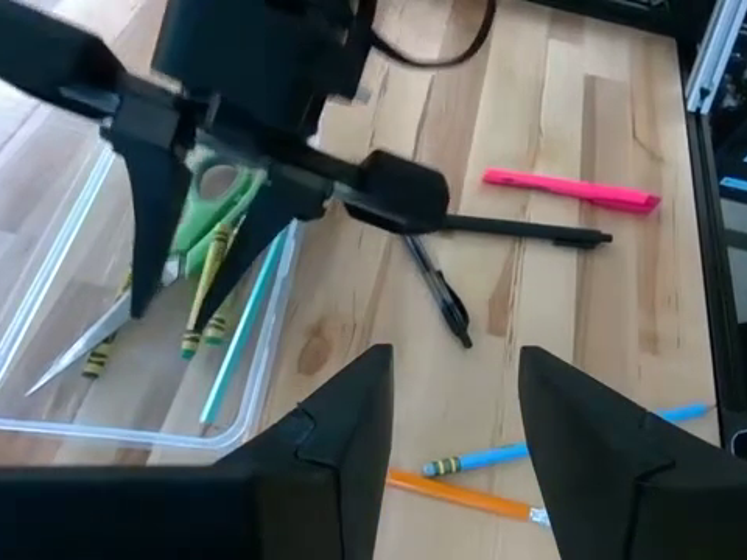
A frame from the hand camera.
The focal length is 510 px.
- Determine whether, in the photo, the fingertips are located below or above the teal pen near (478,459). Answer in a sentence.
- In the photo, the fingertips are above the teal pen near (478,459).
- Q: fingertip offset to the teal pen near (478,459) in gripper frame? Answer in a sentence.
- The teal pen near (478,459) is 23 mm right, 128 mm down and 128 mm forward.
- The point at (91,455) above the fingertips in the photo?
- No.
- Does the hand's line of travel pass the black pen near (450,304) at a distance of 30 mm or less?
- No
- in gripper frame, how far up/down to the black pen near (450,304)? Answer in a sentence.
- For the arm to point straight at the black pen near (450,304), its up/down shift in the tool frame is 64 mm down.
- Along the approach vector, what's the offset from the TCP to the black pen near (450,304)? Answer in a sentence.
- That'd be 196 mm.
